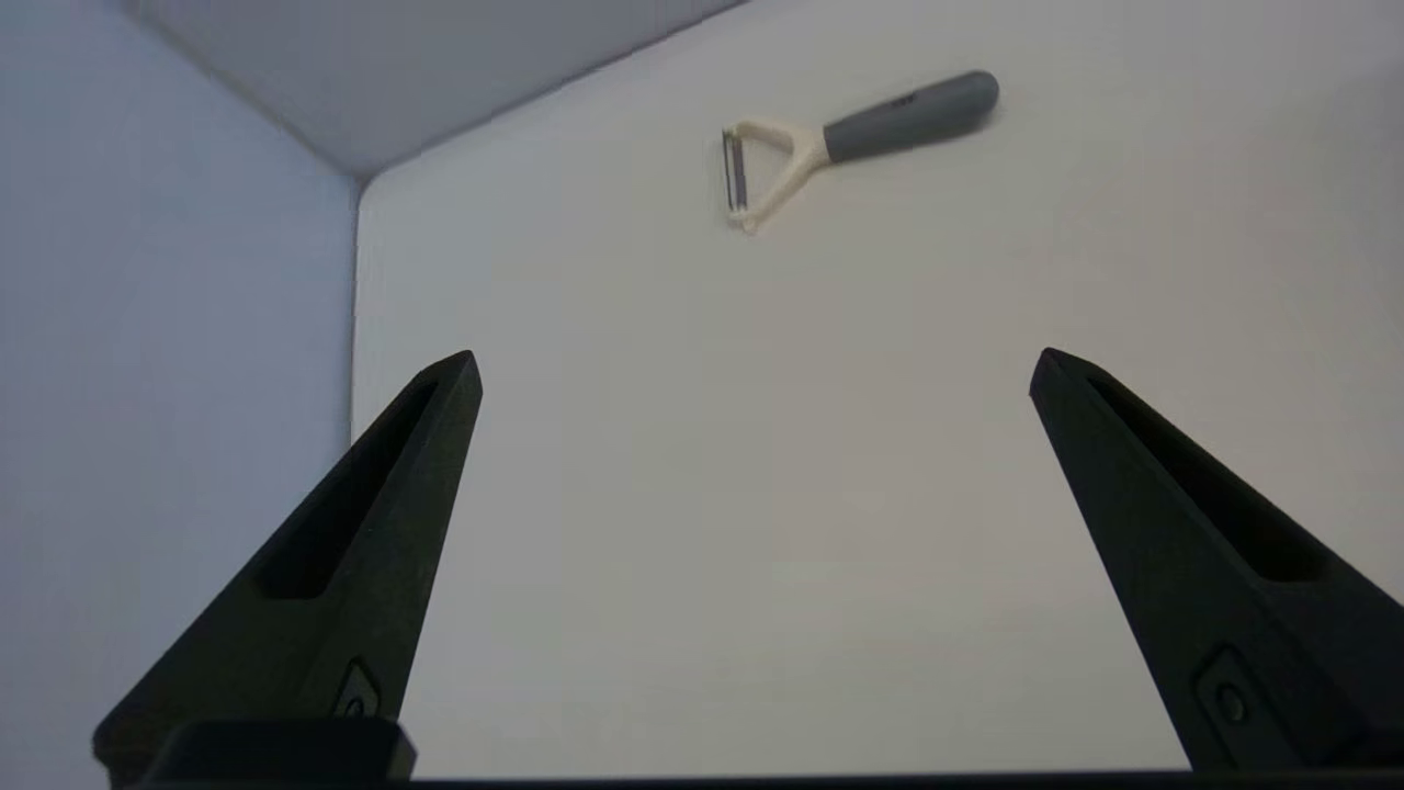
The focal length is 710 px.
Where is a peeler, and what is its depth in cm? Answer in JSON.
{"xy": [943, 108], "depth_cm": 34.3}
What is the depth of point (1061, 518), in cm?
28.5
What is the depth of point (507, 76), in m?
0.460
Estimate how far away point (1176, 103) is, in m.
0.327
